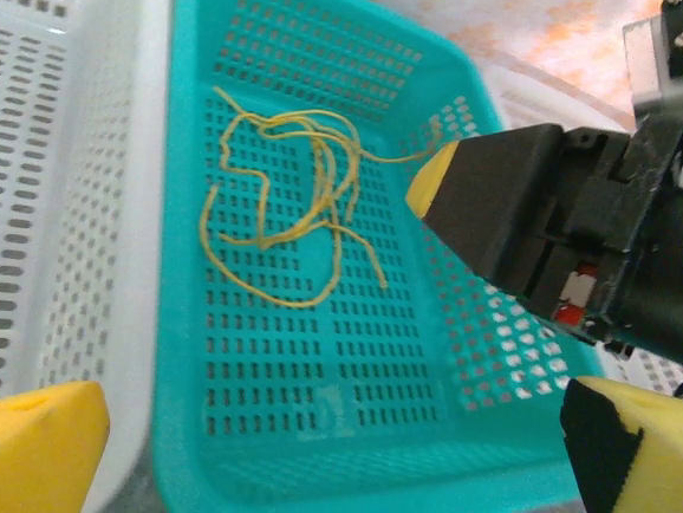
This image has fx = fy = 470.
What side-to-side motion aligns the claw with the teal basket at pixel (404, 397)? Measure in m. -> 0.051m right.
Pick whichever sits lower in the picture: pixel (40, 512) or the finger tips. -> Pixel (40, 512).
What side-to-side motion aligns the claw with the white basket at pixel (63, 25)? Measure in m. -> 0.190m left.
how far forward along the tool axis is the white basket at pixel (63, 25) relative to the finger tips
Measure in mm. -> 282mm.
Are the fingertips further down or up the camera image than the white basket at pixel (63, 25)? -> Down.
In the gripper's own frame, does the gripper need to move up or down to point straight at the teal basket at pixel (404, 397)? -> Down.
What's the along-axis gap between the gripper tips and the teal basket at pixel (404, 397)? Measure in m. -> 0.173m.
